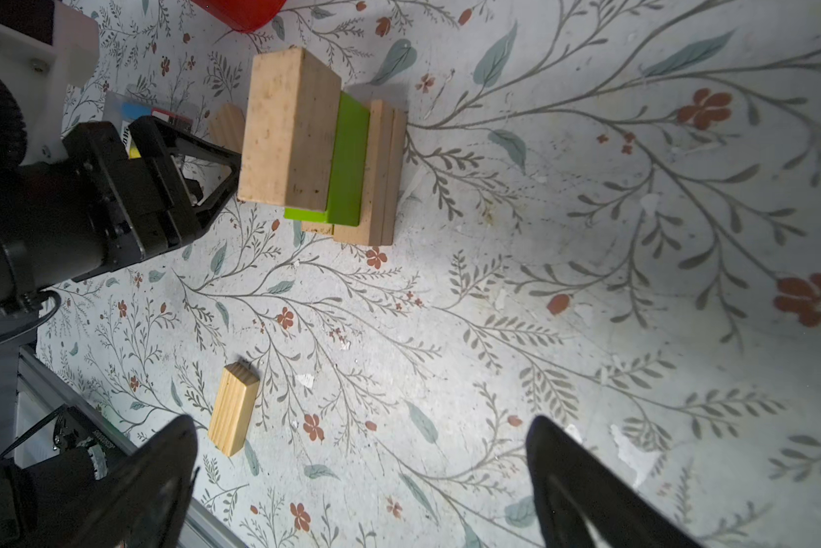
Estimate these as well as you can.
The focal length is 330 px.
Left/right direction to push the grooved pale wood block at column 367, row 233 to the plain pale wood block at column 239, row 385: left.
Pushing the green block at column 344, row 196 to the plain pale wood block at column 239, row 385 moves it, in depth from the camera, farther
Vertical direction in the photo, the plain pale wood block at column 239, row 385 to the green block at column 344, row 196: up.
